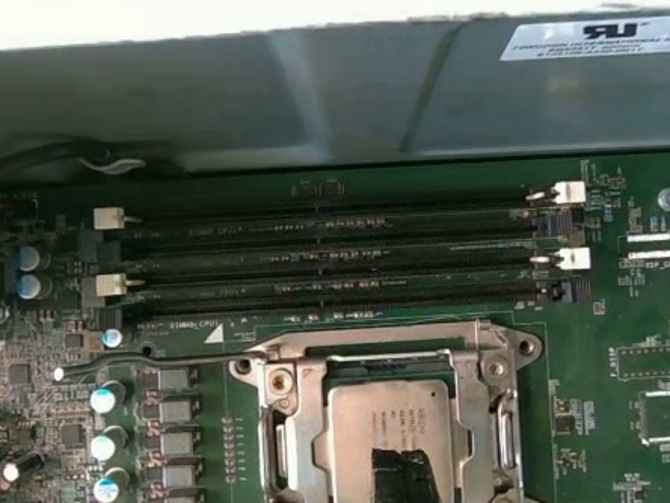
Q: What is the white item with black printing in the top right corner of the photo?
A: It is a printed label stuck on the grey metal panel.
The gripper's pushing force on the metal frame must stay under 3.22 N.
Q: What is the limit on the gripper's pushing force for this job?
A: 3.22 N
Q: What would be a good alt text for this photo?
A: A green computer motherboard seen from above, with a processor in a metal frame below a row of long dark memory slots.
Q: Estimate depth: point (631,307). Report lengths in centimeters.
A: 19.6
Q: Could you estimate how far the cpu cover at pixel (302,447) is from the camera in centimeters?
A: 19.2
Q: Estimate depth: the thin metal lever at pixel (186,360). Report lengths in centimeters.
A: 17.9
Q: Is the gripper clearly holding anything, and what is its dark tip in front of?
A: It isn't clearly holding anything; its dark tip is in front of the silver processor.
